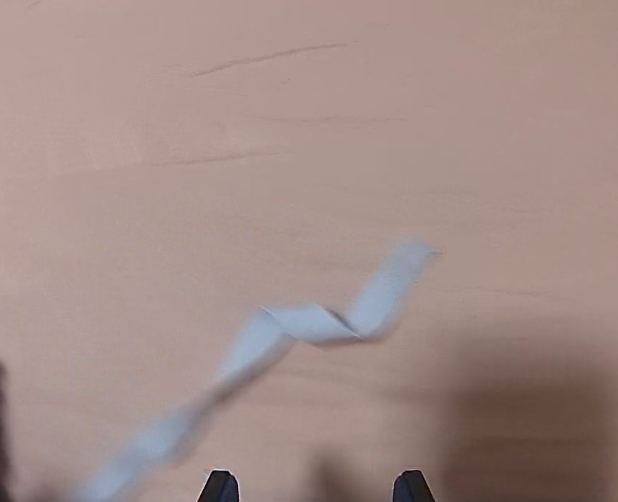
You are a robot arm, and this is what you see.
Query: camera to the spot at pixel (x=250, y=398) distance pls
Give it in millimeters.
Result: 196 mm
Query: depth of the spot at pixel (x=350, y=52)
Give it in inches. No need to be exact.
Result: 9 in
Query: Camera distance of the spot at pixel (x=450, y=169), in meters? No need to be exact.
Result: 0.21 m
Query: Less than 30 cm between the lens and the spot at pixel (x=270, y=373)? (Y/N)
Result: Y
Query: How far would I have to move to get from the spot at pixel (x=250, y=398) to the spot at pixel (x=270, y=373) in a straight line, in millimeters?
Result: 15 mm
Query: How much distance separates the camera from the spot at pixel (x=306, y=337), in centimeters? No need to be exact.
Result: 20 cm
